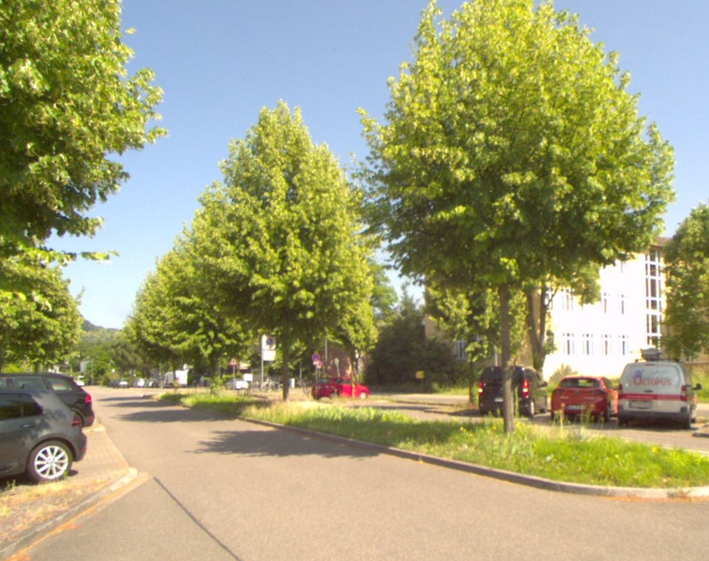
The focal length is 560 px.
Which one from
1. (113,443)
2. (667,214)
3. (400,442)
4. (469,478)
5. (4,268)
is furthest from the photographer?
(113,443)

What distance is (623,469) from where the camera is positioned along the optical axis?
6.72 meters

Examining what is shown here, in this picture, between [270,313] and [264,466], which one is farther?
[270,313]

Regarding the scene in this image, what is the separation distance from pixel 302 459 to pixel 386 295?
55268mm

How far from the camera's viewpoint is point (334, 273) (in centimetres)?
1759

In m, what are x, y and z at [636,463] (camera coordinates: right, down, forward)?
(3.89, 2.48, 7.14)

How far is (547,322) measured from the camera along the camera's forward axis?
42816 millimetres

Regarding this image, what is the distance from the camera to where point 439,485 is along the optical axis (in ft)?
24.4

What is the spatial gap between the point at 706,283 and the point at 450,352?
1157 inches

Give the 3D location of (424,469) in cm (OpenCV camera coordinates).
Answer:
(112, 295, 843)

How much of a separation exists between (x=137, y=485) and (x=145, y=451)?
4.20 m

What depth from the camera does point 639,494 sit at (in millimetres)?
5714

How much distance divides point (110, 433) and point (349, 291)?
830 cm

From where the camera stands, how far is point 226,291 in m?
17.9

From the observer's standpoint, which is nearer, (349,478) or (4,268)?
(4,268)

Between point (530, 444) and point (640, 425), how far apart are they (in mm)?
9521

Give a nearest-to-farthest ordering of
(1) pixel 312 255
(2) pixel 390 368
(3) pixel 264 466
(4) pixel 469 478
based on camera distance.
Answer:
(4) pixel 469 478, (3) pixel 264 466, (1) pixel 312 255, (2) pixel 390 368

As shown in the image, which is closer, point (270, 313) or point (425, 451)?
point (425, 451)

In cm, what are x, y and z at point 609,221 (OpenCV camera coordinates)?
(357, -80, 775)

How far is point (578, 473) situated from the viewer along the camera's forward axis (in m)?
6.79

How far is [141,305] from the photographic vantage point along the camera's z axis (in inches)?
1505

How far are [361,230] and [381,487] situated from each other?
400cm

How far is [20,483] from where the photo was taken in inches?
321
